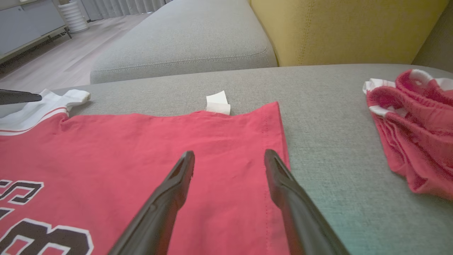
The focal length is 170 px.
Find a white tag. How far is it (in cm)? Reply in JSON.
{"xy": [218, 102], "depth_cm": 21.6}
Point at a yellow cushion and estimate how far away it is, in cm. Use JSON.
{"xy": [347, 28], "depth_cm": 34.3}
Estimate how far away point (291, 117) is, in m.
0.189
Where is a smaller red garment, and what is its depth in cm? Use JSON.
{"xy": [414, 124], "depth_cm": 13.1}
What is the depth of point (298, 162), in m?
0.148
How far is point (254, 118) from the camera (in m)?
0.183
